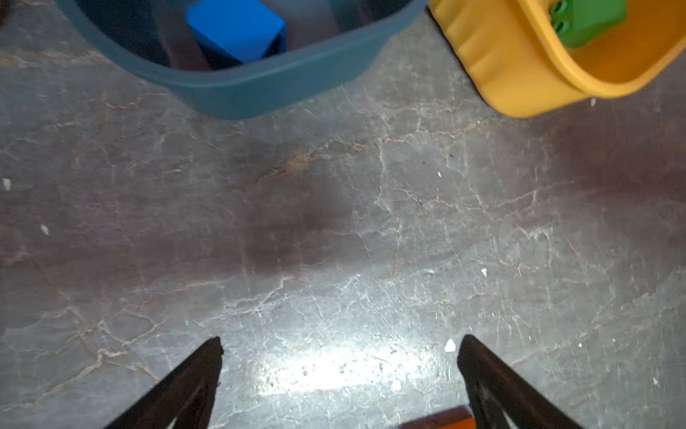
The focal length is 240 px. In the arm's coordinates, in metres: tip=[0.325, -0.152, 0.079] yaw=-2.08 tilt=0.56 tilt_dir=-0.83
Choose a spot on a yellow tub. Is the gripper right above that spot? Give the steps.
Yellow tub: at (530, 76)
Where the gripper would land: (318, 300)
Error right in the picture ≈ 0.125 m
Error up in the picture ≈ 0.133 m
Picture right, in the arm's axes = (cos(yaw), sin(yaw)) = (cos(-2.08), sin(-2.08)) = (-0.487, -0.873)
Picture up, in the arm's axes = (-sin(yaw), cos(yaw)) = (0.873, -0.487)
Move = error right · picture right + error up · picture up = 0.125 · (-0.487, -0.873) + 0.133 · (0.873, -0.487) = (0.055, -0.174) m
Target = tip + move = (0.325, -0.152) + (0.055, -0.174) = (0.380, -0.326) m
Length of the move = √(0.055² + (-0.174)²) = 0.182 m
Lined up (within 0.02 m)? 0.182 ≥ 0.02, so no
